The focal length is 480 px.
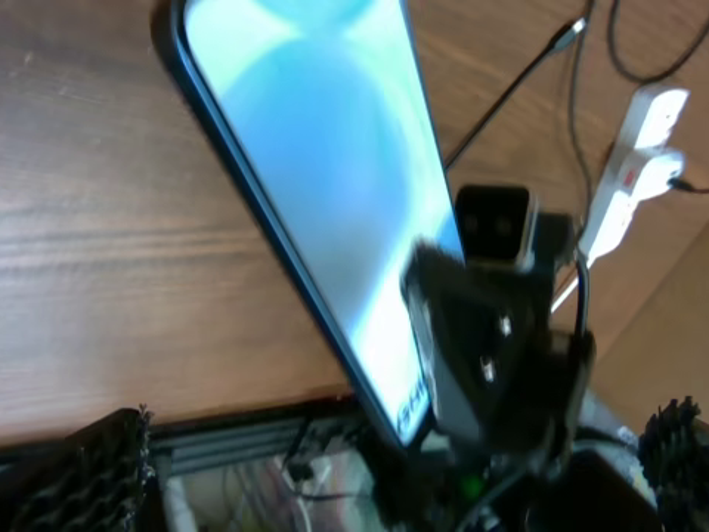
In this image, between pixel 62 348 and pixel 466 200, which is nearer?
pixel 466 200

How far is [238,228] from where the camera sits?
351mm

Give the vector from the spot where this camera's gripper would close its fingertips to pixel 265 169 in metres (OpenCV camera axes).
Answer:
(-0.025, -0.056, 0.013)

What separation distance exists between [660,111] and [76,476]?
55.6 centimetres

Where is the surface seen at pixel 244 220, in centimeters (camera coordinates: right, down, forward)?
(-7.8, -3.2, 34.9)

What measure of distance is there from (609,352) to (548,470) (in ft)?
2.68

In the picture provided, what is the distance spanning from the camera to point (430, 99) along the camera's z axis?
14.19 inches

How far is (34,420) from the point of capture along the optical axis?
36.9 cm

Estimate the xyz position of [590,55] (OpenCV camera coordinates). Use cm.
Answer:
(20.9, -18.6, 41.0)

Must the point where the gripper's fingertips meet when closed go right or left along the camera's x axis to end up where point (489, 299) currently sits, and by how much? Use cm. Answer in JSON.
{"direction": "right", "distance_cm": 4.9}

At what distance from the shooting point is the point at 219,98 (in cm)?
9.5

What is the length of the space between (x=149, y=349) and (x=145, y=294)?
0.05m

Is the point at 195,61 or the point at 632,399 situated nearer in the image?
the point at 195,61

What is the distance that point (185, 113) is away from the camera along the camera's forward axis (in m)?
0.29

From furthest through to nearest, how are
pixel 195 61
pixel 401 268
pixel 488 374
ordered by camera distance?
pixel 488 374 → pixel 401 268 → pixel 195 61

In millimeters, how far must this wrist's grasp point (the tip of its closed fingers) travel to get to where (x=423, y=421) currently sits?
110

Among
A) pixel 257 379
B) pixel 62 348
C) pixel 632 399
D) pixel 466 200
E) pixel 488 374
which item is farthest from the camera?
pixel 632 399

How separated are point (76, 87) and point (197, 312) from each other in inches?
7.04

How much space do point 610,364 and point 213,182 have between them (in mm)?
845

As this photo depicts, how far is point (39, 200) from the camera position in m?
0.28

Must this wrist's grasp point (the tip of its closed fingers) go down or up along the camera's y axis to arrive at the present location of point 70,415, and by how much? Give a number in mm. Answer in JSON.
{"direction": "down", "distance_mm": 82}

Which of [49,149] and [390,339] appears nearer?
[390,339]

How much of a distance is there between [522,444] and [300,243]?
0.13 m

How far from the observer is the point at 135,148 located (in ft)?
0.94

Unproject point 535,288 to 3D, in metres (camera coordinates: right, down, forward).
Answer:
(0.088, 0.011, 0.229)

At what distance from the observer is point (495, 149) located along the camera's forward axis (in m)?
0.42

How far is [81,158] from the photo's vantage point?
278mm
